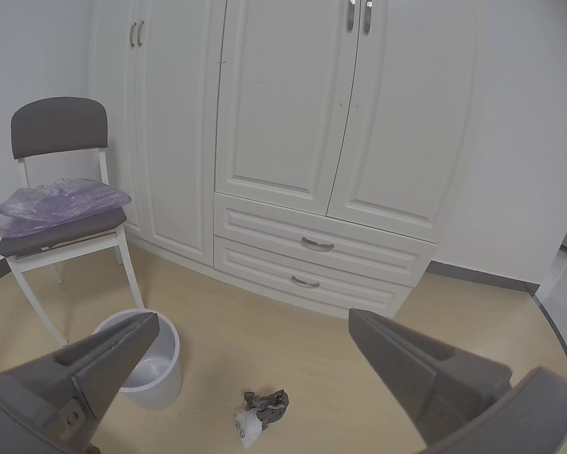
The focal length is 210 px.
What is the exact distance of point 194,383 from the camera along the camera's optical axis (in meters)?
0.519

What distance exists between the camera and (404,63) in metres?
0.426

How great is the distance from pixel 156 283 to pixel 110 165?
63.3 cm

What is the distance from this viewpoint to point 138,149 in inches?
27.82

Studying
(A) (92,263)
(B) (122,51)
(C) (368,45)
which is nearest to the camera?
(C) (368,45)

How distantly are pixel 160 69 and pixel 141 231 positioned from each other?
779 mm

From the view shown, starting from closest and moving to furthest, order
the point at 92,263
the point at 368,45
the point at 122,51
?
the point at 368,45 < the point at 122,51 < the point at 92,263

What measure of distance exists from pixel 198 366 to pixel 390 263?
2.381 feet

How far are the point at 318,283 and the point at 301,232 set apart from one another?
23.2 centimetres

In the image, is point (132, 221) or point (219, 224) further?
point (132, 221)

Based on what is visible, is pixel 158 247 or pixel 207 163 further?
pixel 158 247

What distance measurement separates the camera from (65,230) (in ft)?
1.169

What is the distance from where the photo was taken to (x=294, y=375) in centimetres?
62.0

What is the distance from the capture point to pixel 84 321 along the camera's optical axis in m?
0.540

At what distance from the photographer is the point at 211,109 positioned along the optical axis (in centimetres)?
58.3

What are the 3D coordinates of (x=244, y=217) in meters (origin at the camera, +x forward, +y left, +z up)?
(0.735, 0.140, 0.034)

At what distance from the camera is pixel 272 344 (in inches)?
28.10

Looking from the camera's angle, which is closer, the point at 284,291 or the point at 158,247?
the point at 284,291

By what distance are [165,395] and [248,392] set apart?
21.9cm

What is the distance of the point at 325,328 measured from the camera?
2.672 ft

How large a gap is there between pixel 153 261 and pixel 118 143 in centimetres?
61.8

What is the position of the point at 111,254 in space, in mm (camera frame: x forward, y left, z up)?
(893, 929, -170)

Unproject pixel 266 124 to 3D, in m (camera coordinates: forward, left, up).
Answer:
(0.579, 0.046, 0.307)
